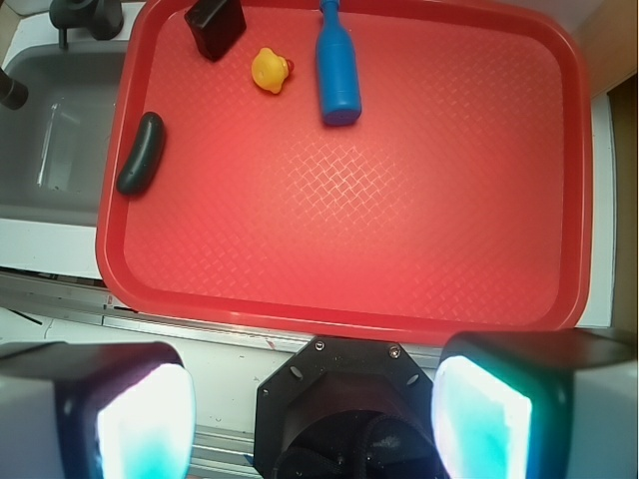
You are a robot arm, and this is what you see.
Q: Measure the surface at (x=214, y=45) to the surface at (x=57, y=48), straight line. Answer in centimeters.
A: 18.1 cm
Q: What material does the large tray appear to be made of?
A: Plastic
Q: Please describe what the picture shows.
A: The picture shows a red tray holding a blue bottle, a small yellow object, a black block and a dark curved object, with a grey sink to the left and gripper parts along the bottom edge.
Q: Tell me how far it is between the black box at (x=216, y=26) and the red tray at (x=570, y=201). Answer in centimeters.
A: 33.7 cm
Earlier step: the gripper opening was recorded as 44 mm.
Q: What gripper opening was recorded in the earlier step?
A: 44 mm
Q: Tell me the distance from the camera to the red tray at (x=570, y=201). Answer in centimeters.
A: 27.1 cm
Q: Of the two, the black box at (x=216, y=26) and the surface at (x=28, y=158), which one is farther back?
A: The surface at (x=28, y=158)
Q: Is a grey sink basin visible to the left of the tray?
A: Yes, it is.
